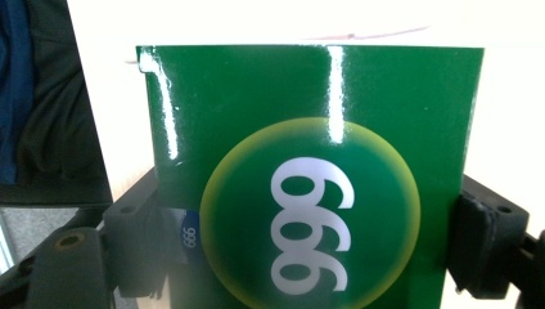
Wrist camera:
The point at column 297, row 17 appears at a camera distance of 24cm.
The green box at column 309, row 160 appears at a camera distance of 7cm.
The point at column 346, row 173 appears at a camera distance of 7cm.
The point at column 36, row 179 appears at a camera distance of 41cm.
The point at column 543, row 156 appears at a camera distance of 27cm.
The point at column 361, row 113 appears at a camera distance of 7cm.
